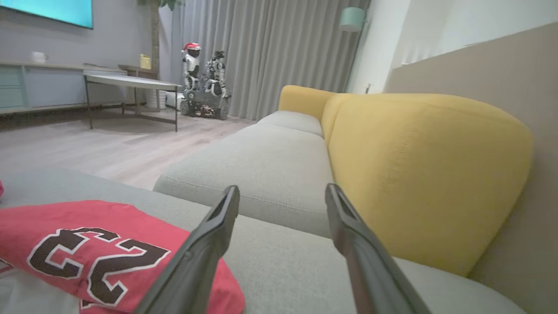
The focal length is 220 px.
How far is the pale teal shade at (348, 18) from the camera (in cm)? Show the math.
True size ≈ 29.0 cm
Edges: (340, 17), (363, 21)
Apparent size = √((363 - 340)² + (21 - 17)²) = 23 px
Distance from the camera = focal length · true size / apparent size = 220 · 29.0 / 23 = 277.4 cm
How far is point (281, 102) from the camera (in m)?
2.841
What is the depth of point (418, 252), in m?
0.495
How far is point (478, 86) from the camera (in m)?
0.659
